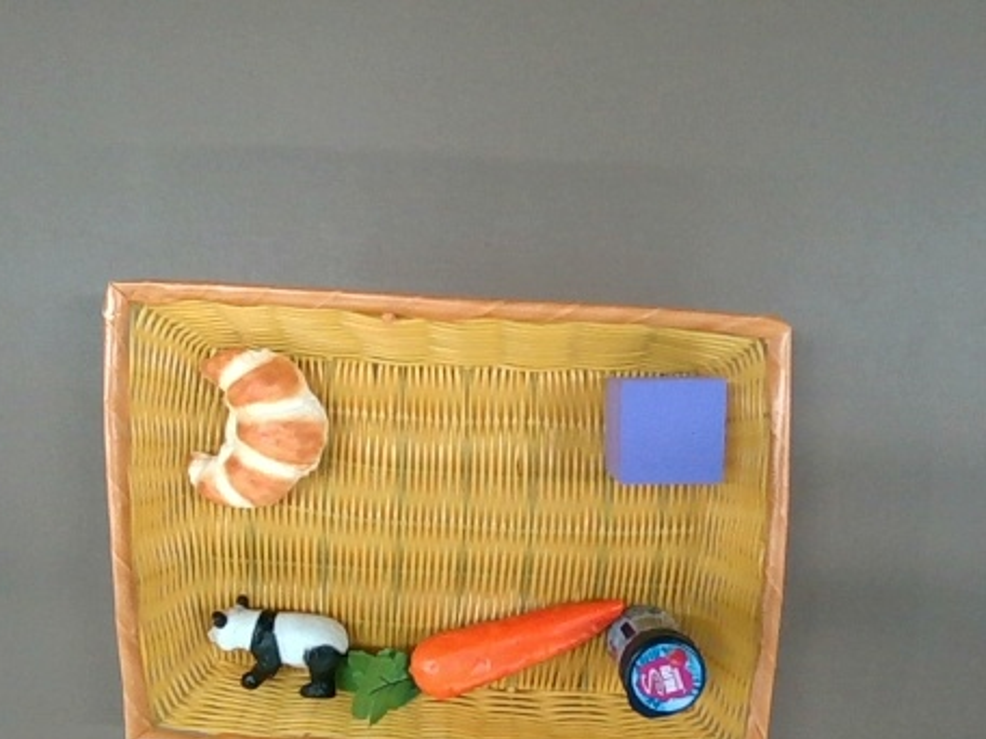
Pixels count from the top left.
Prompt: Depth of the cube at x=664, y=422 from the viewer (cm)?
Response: 48.1 cm

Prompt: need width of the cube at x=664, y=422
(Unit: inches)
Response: 2.7 in

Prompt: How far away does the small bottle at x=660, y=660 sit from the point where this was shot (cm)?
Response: 47.9 cm

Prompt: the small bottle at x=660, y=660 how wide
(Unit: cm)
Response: 4.4 cm

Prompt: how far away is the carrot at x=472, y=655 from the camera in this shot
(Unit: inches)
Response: 21.0 in

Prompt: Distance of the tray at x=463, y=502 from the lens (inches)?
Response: 21.8 in

